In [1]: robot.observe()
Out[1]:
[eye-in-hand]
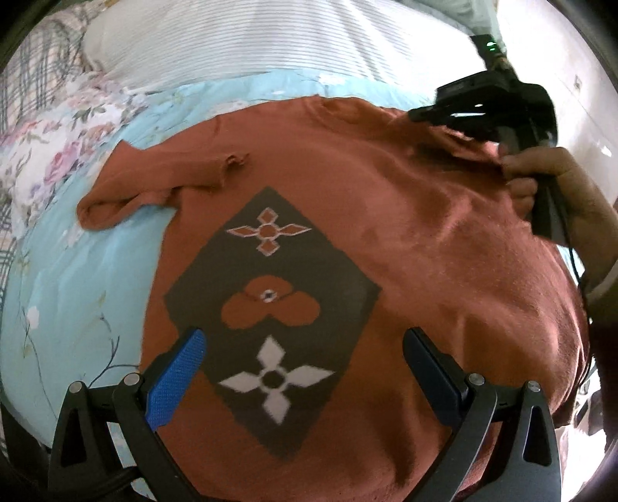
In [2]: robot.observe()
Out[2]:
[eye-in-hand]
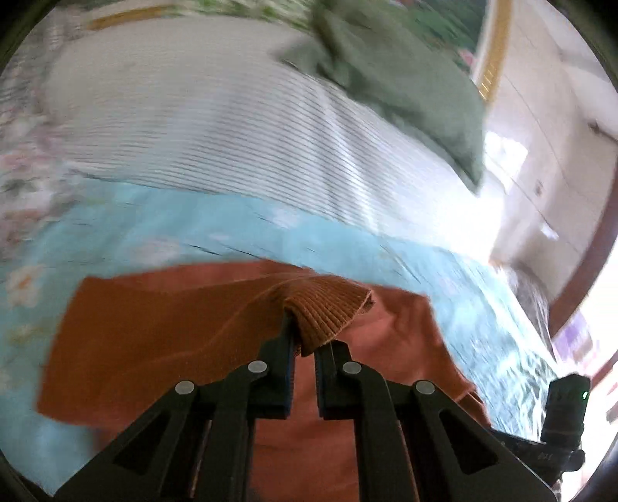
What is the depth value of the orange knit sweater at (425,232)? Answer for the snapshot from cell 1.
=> 22.3 cm, roughly.
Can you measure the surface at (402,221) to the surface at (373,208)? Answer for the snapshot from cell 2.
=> About 9.6 cm.
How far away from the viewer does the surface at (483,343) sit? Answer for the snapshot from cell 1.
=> Somewhere near 13.8 cm.
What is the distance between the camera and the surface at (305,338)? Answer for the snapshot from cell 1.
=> Looks like 15.3 cm.
